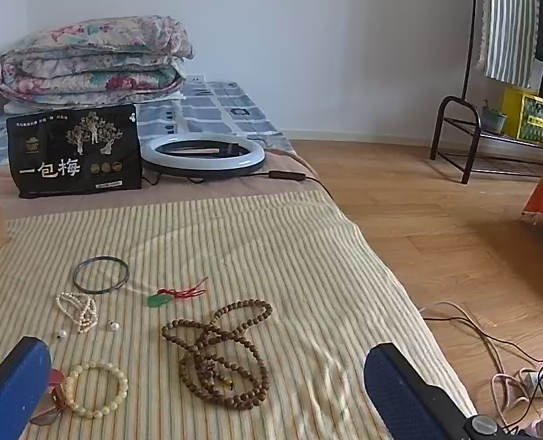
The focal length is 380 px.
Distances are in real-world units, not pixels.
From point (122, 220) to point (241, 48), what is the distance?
57.51 inches

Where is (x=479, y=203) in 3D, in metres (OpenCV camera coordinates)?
(0.971, -0.081, 1.569)

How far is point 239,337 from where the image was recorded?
34.4 cm

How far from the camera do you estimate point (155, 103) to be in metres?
1.264

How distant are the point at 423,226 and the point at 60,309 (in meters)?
1.246

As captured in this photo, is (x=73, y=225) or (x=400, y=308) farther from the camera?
(x=73, y=225)

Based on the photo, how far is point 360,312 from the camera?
41.0cm

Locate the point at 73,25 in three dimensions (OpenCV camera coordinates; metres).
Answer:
(-0.680, -0.719, 1.100)

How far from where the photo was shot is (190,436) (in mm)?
259

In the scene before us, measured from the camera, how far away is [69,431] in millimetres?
239

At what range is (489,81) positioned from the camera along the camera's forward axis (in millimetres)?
1848

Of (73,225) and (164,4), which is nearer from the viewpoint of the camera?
(73,225)

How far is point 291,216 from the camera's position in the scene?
0.577m

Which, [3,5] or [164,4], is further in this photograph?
[164,4]

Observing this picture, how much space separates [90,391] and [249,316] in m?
0.181

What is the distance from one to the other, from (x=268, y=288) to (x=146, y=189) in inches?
12.81

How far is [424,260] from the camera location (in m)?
1.125
